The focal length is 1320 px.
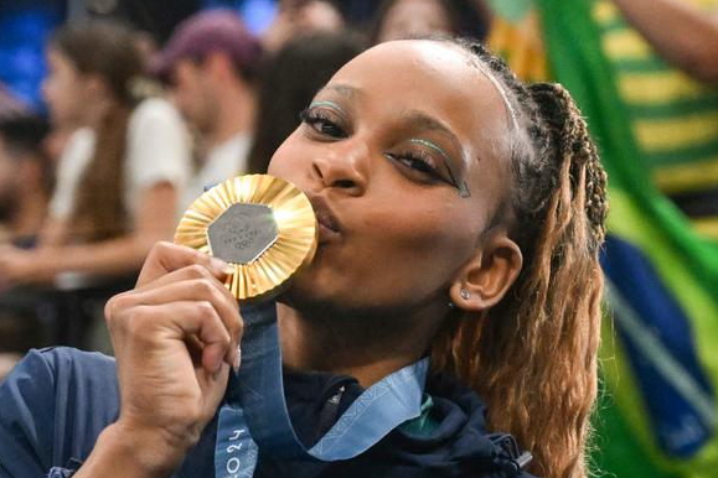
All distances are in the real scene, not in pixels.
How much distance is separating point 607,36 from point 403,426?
160cm

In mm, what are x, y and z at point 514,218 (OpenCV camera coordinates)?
(188, -25, 1607)

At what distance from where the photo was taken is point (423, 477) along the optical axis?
1.41m

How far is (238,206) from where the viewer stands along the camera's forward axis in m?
1.35

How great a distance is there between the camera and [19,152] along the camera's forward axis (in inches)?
162

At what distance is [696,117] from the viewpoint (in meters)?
2.78

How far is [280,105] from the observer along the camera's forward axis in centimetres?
283

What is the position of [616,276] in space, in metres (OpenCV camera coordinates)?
(0.54, 0.08, 2.75)

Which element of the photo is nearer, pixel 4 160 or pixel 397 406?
pixel 397 406

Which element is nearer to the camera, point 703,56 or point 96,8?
point 703,56

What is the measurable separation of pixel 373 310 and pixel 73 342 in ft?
6.45

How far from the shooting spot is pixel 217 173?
135 inches

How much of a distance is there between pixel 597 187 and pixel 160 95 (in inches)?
89.3

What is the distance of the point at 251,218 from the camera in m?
1.35

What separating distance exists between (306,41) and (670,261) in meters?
0.92

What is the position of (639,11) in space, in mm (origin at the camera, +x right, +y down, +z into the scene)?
(577, -468, 2725)

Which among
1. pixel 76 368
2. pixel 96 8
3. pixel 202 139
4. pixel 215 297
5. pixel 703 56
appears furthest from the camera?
pixel 96 8

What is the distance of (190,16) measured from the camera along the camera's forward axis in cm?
554

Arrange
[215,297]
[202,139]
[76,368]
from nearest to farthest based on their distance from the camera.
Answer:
[215,297]
[76,368]
[202,139]

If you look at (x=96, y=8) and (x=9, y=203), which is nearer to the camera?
(x=9, y=203)

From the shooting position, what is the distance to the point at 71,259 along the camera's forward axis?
3437 millimetres

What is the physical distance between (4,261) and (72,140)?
2.35 ft

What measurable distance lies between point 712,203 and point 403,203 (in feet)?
5.04
